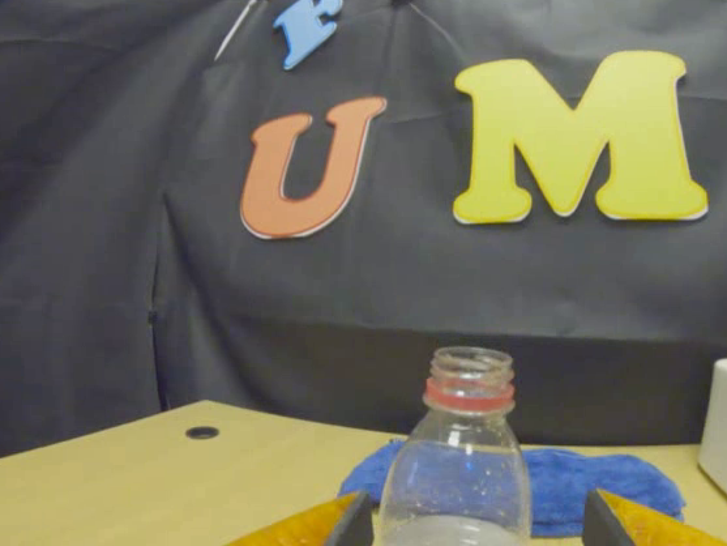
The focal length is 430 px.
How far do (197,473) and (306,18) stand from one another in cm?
126.2

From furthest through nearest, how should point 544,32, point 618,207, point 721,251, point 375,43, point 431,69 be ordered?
1. point 375,43
2. point 431,69
3. point 544,32
4. point 618,207
5. point 721,251

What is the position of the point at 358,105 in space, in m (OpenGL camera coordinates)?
(-0.032, 0.390, -0.810)

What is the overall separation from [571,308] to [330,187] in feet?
1.68

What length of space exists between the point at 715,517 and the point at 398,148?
0.76 metres

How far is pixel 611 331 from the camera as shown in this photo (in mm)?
464

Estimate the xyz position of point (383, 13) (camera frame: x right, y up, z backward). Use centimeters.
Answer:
(-1.3, 70.9, -83.4)

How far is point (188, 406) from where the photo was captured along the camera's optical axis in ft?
2.48

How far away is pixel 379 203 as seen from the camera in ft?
2.37

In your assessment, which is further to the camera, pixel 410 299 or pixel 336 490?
pixel 410 299

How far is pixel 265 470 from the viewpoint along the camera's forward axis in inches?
18.35

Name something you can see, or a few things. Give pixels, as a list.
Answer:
- clear water bottle (454, 529)

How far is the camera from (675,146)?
1.400 feet

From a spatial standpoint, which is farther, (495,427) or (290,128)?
(290,128)

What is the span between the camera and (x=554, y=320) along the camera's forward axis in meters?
0.51

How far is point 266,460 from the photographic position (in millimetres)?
501

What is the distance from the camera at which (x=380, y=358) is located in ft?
2.22

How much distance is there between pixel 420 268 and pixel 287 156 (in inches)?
18.58
